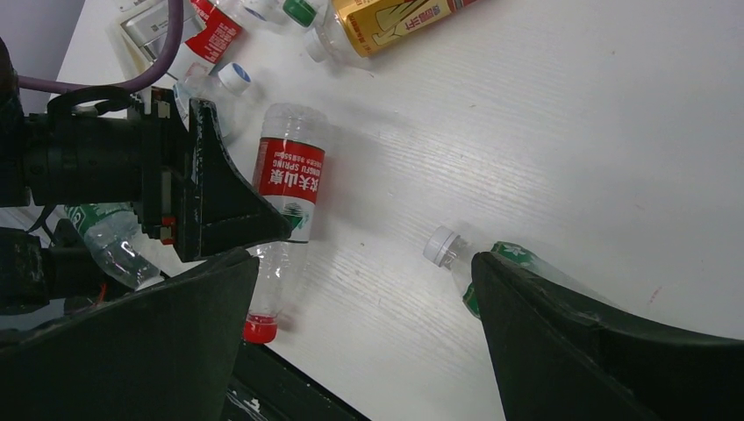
> After releasing the white cap at x=440, y=241, which way in the camera image should the wrist move to get to the bottle at x=290, y=158, right or left?
left
> For the white cap at x=440, y=241 to have a smaller x coordinate than the bottle at x=290, y=158, which way must the x-axis increase across the image: left or right?
left
> Which of the white cap at x=440, y=241 or the bottle at x=290, y=158 sits with a smaller gap to the image's lower border?
the white cap
